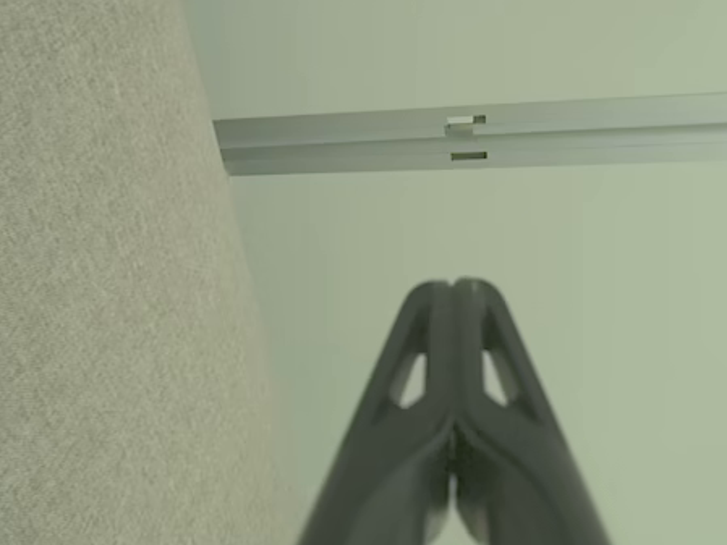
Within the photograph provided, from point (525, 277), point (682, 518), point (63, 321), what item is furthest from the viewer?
point (682, 518)

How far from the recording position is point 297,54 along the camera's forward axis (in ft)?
2.297

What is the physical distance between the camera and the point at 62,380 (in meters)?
0.261

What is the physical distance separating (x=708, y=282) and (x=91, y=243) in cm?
67.3

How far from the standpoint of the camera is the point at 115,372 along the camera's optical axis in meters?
0.294

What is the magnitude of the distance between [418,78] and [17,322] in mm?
519

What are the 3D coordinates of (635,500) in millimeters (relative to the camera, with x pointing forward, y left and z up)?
(957, -338, -282)

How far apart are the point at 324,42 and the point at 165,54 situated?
36.2 centimetres

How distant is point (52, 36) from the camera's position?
262mm

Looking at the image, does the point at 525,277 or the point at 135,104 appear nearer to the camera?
the point at 135,104

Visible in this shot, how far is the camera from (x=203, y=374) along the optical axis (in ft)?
1.244

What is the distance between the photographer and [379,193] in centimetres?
77.7

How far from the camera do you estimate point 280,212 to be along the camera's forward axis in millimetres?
804

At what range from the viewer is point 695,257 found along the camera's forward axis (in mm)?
772

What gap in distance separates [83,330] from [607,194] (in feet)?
1.913

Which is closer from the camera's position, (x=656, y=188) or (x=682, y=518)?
(x=656, y=188)

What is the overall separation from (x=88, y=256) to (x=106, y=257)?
0.045 feet

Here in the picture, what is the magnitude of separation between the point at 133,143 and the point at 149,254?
0.045 meters

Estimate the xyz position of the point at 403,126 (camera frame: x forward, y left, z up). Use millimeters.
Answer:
(726, -39, 135)

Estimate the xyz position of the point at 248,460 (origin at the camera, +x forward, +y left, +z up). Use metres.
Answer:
(0.438, 0.061, -0.102)

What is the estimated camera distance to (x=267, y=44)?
699mm

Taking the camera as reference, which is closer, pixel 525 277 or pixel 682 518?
pixel 525 277

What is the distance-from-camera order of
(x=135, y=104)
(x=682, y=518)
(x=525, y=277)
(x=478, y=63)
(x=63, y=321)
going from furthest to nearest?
(x=682, y=518) > (x=525, y=277) > (x=478, y=63) > (x=135, y=104) > (x=63, y=321)
